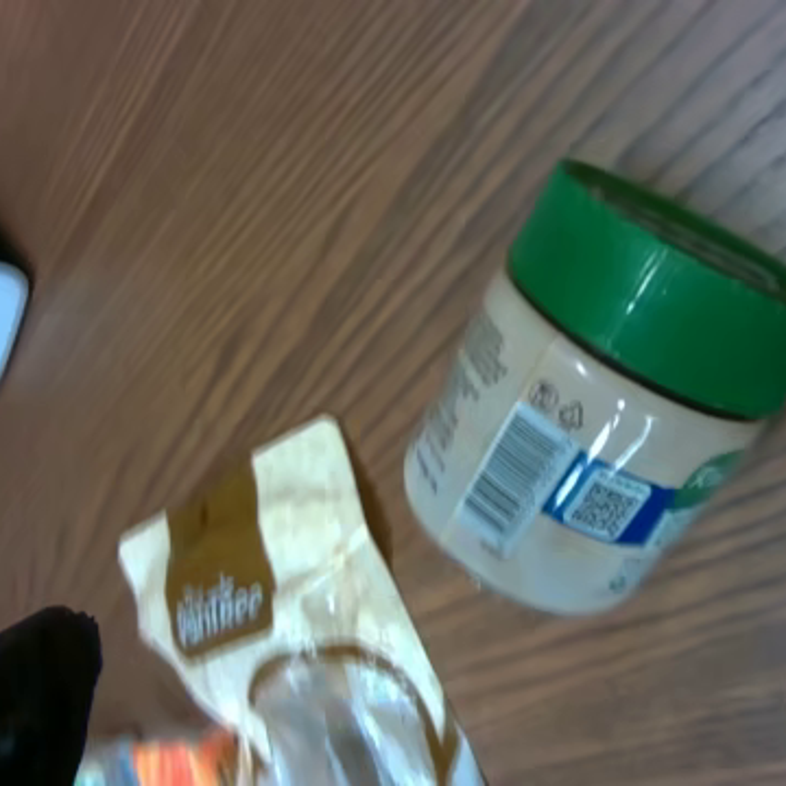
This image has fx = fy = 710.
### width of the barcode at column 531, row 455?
14 millimetres

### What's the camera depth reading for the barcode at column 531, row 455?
141 millimetres

